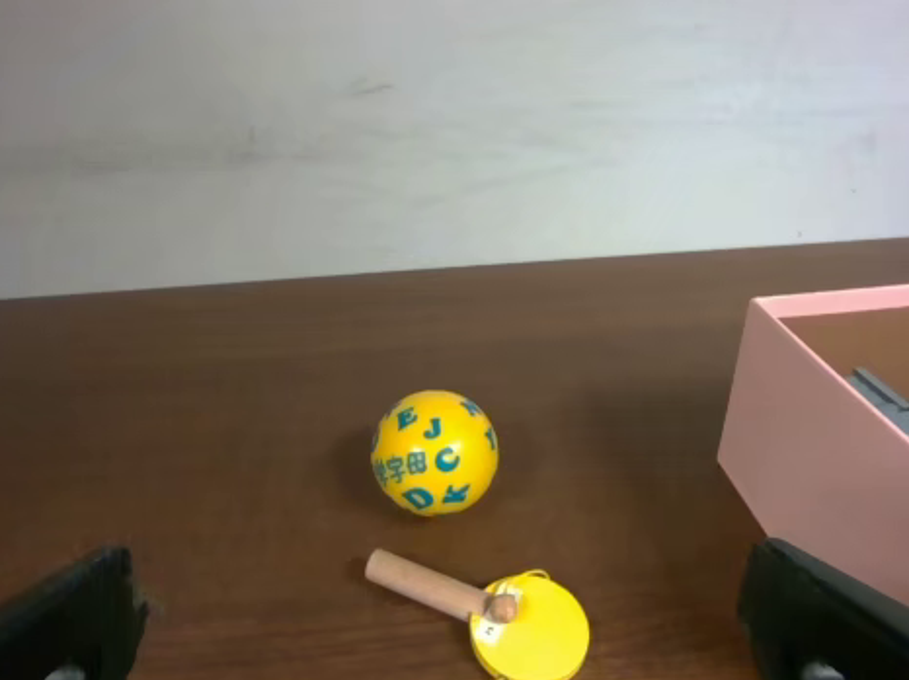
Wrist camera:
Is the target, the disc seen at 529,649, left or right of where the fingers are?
Right, as far as I can tell.
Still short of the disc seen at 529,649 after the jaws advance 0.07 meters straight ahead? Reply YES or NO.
YES
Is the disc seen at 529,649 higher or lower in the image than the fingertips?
In the image, the disc seen at 529,649 appears lower than the fingertips.
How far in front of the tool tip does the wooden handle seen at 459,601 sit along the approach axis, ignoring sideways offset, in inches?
5.1 inches more.
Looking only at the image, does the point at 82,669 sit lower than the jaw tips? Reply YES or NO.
YES.
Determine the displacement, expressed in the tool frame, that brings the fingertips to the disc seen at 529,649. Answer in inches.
Move 1.3 inches right, 5.9 inches down and 4.2 inches forward.
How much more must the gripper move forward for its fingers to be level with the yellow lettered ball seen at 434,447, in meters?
Approximately 0.196 meters.
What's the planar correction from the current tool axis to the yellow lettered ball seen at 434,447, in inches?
You'd move 0.3 inches left and 4.4 inches down.
